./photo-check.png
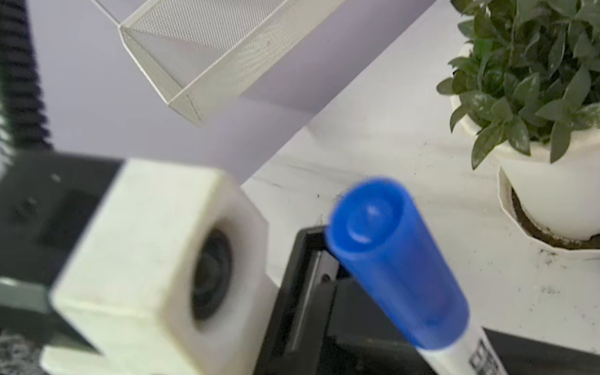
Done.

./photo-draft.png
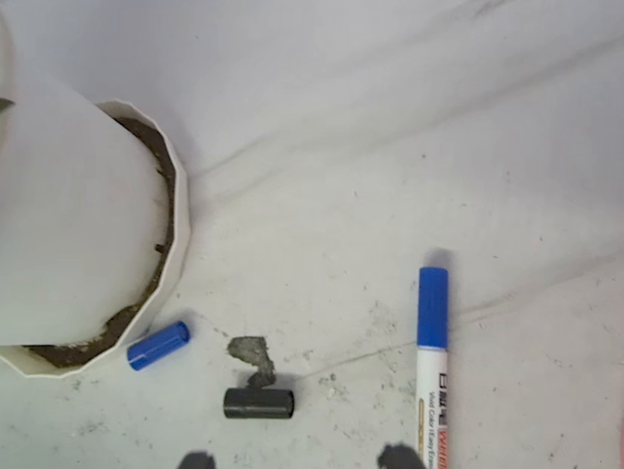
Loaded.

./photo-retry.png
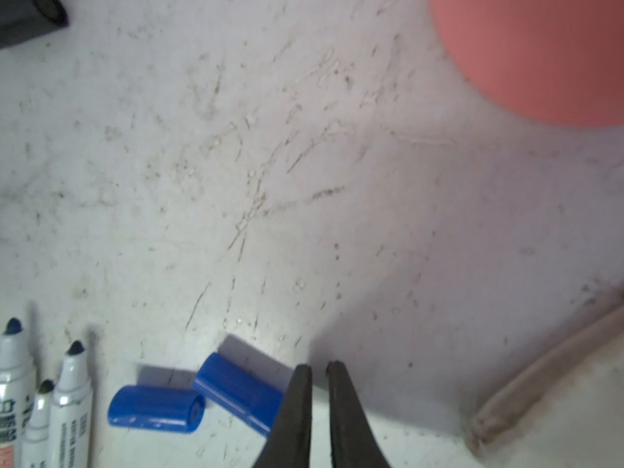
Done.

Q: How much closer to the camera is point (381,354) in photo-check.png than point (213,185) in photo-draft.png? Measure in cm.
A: 17.2
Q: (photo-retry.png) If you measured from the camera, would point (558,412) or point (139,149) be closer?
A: point (558,412)
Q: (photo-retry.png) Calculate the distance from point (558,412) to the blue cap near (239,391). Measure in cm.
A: 10.3
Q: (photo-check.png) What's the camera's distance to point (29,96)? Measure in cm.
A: 11.8
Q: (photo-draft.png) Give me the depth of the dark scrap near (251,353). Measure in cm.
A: 27.7
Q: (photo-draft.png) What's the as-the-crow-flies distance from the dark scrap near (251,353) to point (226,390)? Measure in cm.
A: 2.3
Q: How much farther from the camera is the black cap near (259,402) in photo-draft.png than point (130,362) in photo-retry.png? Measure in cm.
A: 14.2
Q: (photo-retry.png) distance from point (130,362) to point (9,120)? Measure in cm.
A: 10.9
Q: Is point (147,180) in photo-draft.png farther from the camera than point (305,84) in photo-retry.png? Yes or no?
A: Yes
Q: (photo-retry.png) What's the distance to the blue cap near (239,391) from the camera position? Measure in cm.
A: 10.1
